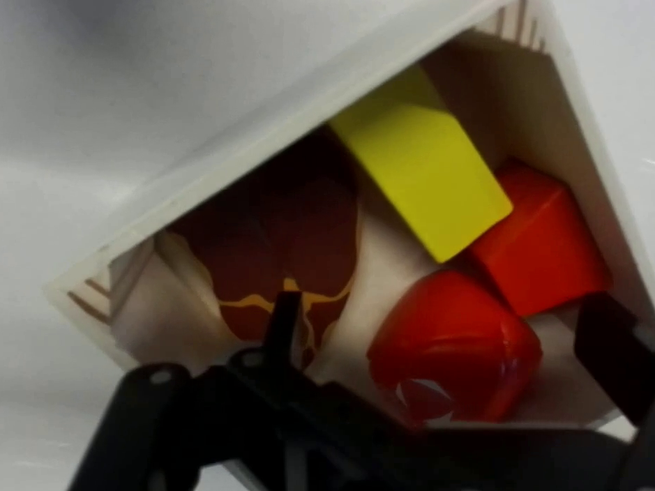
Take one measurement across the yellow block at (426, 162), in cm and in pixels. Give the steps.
Real span: about 2.9 cm
Opposite edges: (384, 194), (466, 133)
Span in pixels = sqrt((466 - 384)^2 + (194 - 133)^2) = 102 px
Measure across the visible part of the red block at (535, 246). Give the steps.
Real span: about 3.4 cm
Opposite edges: (496, 287), (577, 204)
Span in pixels = sqrt((577 - 496)^2 + (287 - 204)^2) = 116 px
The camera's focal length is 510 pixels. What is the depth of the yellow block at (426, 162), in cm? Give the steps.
Distance from the camera = focal length * real span / span in pixels = 510 * 2.9 / 102 = 14.5 cm
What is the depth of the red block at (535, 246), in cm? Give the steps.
Distance from the camera = focal length * real span / span in pixels = 510 * 3.4 / 116 = 14.9 cm
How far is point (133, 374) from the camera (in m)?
0.108
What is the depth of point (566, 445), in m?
0.092
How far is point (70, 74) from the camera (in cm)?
15.8
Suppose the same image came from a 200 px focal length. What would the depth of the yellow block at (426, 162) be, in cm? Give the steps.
Distance from the camera = focal length * real span / span in pixels = 200 * 2.9 / 102 = 5.7 cm
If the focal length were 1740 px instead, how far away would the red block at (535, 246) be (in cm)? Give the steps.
Distance from the camera = focal length * real span / span in pixels = 1740 * 3.4 / 116 = 51.0 cm
